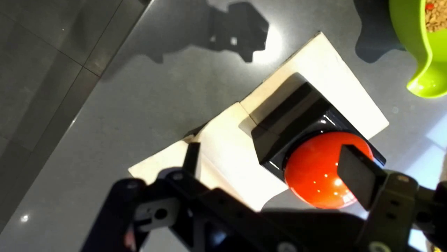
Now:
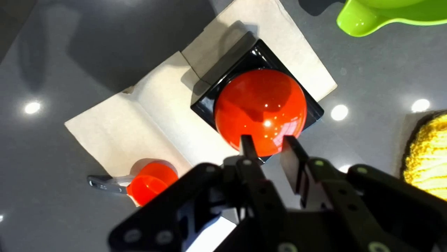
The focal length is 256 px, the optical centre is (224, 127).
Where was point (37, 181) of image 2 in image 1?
hidden
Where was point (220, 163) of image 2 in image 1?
[272, 197]
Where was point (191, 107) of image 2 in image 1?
[261, 162]
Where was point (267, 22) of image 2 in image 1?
[324, 71]
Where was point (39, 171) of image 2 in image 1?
hidden
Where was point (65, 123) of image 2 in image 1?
[129, 169]
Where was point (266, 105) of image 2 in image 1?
hidden
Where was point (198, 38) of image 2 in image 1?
[257, 89]
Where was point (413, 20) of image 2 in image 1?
out of view
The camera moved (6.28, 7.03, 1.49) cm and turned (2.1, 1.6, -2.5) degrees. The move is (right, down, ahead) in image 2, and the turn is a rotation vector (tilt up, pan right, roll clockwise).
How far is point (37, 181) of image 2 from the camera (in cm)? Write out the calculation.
Same point in image 1: hidden, so can't triangulate
Depth by eye ≈ 37.3 cm
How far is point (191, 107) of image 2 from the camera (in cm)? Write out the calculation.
Same point in image 1: (261, 162)
Lens distortion: small
With the camera's turn undone = (261, 162) rotated by (-2.1, -1.6, 2.5) degrees = (252, 173)
Disparity in y = 173 − 107 = 66 px
Pixels from centre = 173 − 127 = 46 px
Depth = (focal length × move down − pixels from centre × move ahead) / disparity = (256 × 7.03 − 46 × 1.49) / 66 = (1799.68 − 68.54) / 66 = 1731.14 / 66 = 26.2 cm
